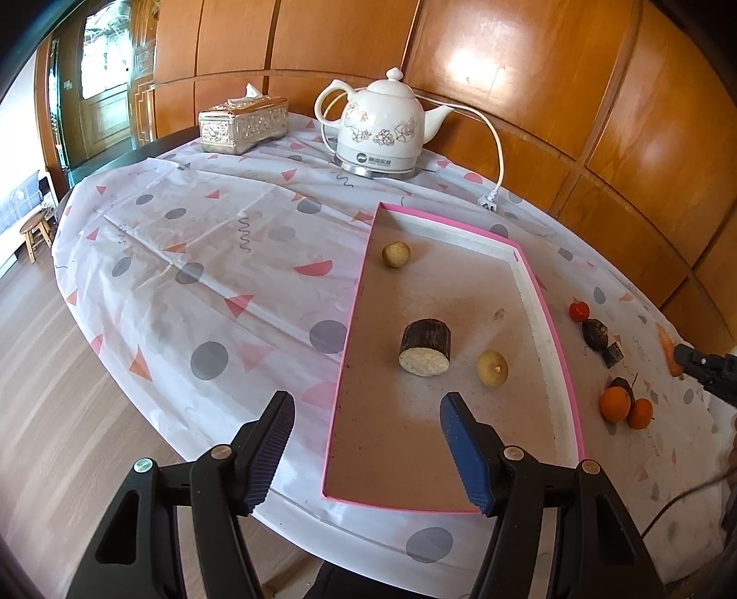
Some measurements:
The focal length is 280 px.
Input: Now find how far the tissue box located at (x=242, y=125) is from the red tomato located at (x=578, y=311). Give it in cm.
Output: Looks like 62.7 cm.
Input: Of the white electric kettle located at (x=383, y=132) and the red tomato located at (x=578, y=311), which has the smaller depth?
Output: It looks like the red tomato is nearer.
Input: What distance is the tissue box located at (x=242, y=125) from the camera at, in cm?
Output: I'd say 39.8 cm.
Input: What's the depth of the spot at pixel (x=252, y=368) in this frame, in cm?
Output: Looks like 18.6 cm.
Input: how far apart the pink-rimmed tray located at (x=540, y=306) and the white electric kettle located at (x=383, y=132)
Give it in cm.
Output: Just about 33.6 cm.
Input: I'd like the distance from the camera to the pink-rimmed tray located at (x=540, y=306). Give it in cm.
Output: Maybe 25.2 cm.
